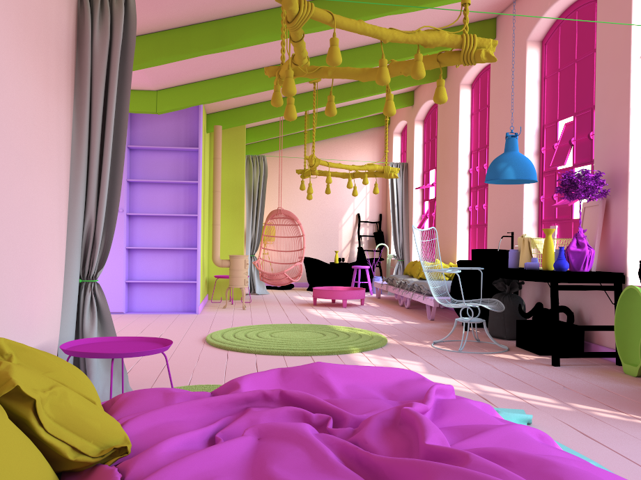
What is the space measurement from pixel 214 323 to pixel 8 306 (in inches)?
190

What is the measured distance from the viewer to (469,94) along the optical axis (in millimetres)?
9820

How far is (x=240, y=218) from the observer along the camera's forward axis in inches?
430

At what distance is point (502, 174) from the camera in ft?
20.3

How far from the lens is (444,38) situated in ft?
13.8

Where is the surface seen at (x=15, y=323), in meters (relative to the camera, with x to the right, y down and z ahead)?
(-1.54, 0.42, 3.11)

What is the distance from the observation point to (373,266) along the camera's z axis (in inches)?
524

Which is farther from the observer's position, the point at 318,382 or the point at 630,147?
the point at 630,147

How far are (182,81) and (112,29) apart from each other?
3.64 m

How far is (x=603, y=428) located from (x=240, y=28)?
4.62 m

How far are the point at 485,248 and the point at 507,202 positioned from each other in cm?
137

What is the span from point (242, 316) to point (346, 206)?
648 cm

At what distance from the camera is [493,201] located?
837 centimetres

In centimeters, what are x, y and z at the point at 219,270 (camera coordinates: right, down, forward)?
(-179, 55, 1089)

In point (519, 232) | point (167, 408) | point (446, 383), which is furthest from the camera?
point (519, 232)

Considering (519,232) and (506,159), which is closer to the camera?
(506,159)

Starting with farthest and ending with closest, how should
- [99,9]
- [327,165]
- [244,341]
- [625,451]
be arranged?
1. [327,165]
2. [244,341]
3. [99,9]
4. [625,451]

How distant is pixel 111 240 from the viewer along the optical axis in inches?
164

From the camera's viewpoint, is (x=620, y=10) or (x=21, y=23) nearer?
(x=21, y=23)

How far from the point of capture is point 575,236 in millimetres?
5621

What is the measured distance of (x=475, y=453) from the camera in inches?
72.3

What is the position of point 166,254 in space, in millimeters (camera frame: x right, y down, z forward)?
(-2205, 216, 8860)

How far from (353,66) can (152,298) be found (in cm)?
428
